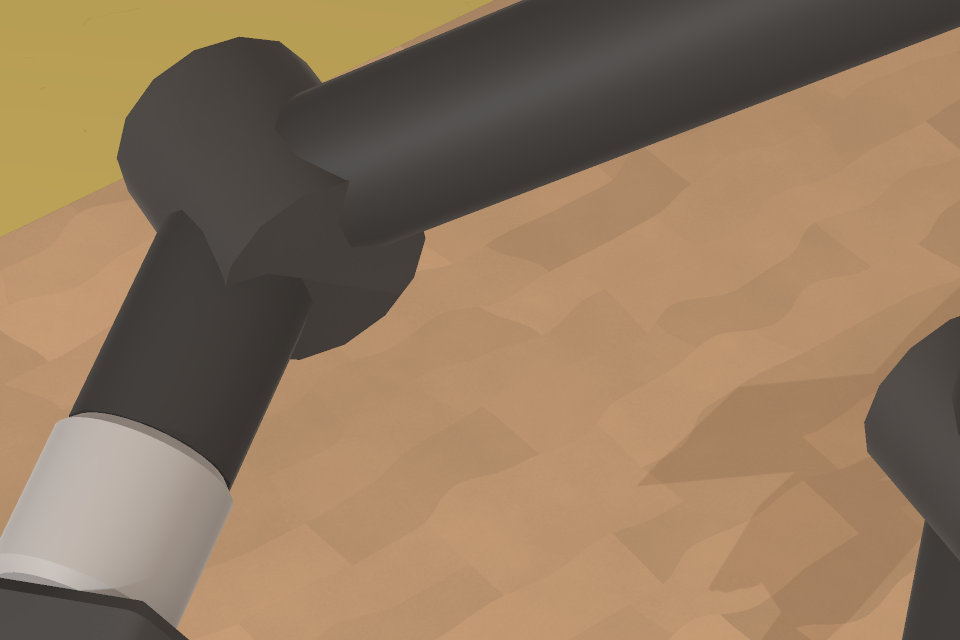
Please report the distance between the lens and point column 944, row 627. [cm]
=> About 83.2 cm
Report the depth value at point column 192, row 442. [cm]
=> About 75.6 cm
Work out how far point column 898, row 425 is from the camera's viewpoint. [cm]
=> About 80.8 cm
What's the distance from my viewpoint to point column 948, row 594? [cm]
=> About 82.4 cm
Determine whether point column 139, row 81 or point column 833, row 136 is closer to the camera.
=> Point column 833, row 136
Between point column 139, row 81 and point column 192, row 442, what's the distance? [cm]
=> About 154.2 cm
